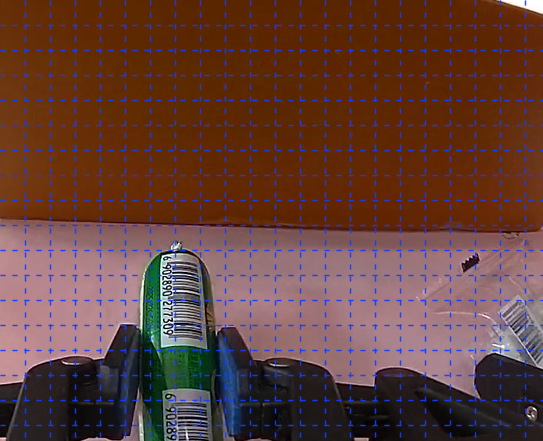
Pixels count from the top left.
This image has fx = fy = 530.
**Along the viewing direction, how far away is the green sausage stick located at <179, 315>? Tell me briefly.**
13.3 centimeters, roughly.

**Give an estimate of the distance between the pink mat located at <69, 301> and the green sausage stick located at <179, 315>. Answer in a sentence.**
I get 6.5 centimeters.

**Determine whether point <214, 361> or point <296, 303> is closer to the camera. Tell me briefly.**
Looks like point <214, 361>.

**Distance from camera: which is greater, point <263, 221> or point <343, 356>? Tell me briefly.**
Farther: point <263, 221>

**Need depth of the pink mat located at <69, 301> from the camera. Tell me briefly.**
Looks like 17.6 centimeters.

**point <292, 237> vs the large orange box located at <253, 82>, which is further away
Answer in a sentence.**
It's point <292, 237>.

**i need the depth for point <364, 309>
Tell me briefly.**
About 20.2 centimeters from the camera.

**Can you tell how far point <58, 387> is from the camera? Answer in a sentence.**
It's 8.5 centimeters away.

